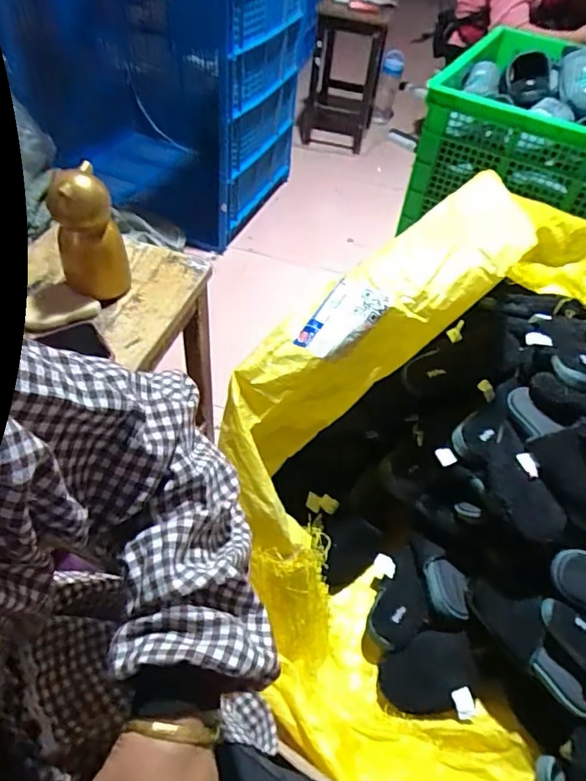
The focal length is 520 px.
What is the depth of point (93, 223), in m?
0.61
